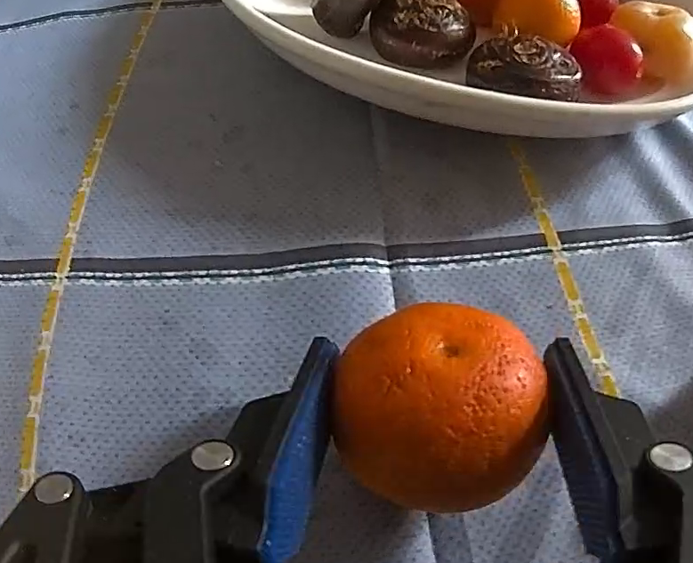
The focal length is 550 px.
- large orange (x, y): (439,406)
- Distance (pixel (175,103), pixel (76,446)): 136 millimeters
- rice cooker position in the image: not found
